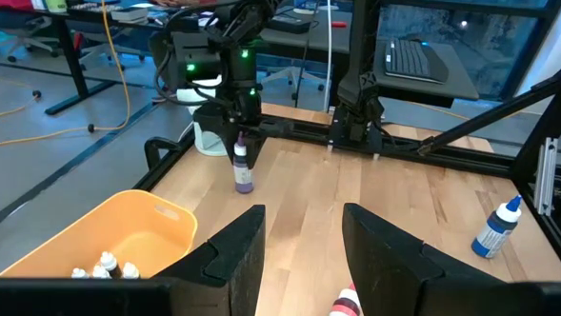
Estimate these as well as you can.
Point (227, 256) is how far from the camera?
0.2 feet, roughly.

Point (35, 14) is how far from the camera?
7.4 feet, roughly.

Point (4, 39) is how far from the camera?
12.5 feet, roughly.

